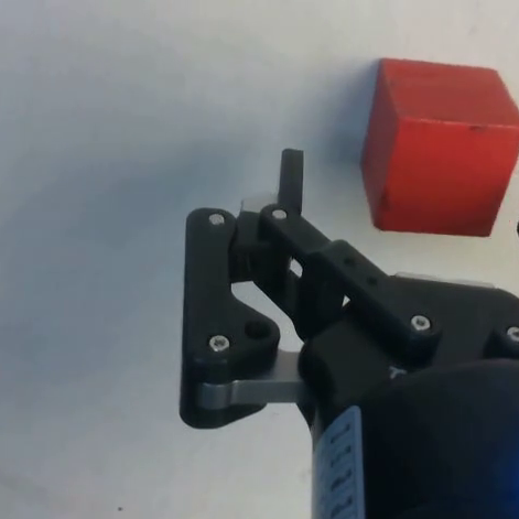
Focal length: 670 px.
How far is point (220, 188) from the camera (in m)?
0.309
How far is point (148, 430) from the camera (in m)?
0.422
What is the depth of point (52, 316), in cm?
35.4
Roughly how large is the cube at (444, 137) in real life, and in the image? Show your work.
True span ≈ 6.8 cm
Edges: (435, 232), (452, 65)
Apparent span = √((452 - 435)² + (232 - 65)²) = 168 px
